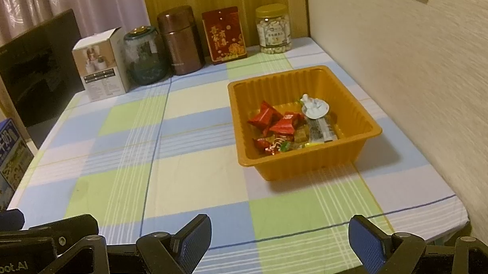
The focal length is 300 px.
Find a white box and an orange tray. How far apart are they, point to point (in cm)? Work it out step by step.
White box: pixel (99, 58), depth ≈ 72.2 cm
Orange tray: pixel (281, 89), depth ≈ 62.3 cm
Offset in the image plane ≈ 53.7 cm
Depth offset = 72.2 - 62.3 = 9.9 cm
Straight-line distance = √(offset in the image plane² + depth offset²) = √(53.7² + 9.9²) = 54.6 cm
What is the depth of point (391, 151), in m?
0.485
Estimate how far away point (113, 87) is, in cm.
78.6
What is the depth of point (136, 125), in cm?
66.1
